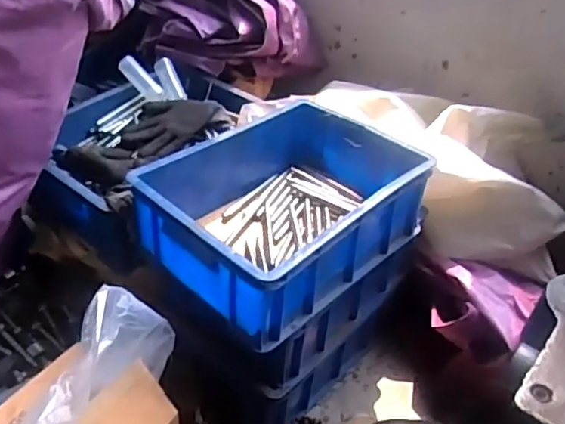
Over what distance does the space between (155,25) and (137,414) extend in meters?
0.826

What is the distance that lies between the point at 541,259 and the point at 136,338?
75.0 cm

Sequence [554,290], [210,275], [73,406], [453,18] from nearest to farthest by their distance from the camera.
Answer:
1. [73,406]
2. [554,290]
3. [210,275]
4. [453,18]

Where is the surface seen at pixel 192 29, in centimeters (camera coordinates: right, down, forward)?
(-17.6, -35.5, 114.8)

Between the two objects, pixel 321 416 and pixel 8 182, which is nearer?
pixel 8 182

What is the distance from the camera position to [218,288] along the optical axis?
2.567 ft

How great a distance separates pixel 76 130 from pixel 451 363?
0.818m

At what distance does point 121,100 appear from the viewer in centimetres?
113.0

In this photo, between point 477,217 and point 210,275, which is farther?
point 477,217

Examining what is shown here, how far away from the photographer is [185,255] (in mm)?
804

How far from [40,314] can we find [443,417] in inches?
29.50

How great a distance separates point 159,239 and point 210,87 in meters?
0.429

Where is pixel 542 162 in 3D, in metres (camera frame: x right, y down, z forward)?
(0.553, -0.106, 1.262)

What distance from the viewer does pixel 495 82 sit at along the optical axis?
4.127 feet

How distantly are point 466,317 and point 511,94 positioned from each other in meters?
0.526

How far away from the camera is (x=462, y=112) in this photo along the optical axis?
3.556 feet

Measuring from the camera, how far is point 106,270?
1016mm

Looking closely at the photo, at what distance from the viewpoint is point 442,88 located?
51.62 inches

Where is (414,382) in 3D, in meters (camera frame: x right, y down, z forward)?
(0.248, 0.320, 1.118)

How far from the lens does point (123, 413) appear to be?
2.346 feet

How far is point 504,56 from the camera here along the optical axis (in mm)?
1222

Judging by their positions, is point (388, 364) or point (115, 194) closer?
point (115, 194)

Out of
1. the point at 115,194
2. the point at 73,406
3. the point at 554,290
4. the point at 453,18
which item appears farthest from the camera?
the point at 453,18
